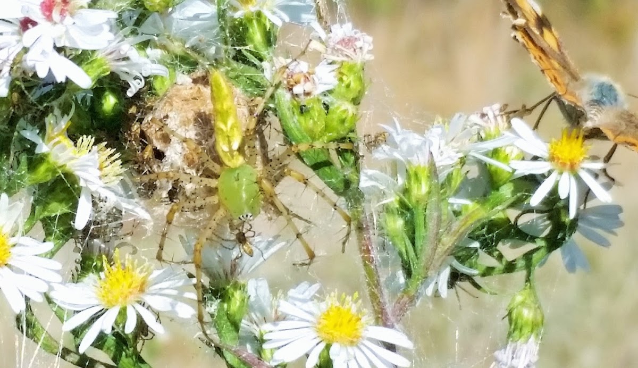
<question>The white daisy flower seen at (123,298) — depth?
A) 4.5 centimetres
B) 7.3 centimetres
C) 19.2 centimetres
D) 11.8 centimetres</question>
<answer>D</answer>
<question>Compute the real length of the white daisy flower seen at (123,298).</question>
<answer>1.6 centimetres</answer>
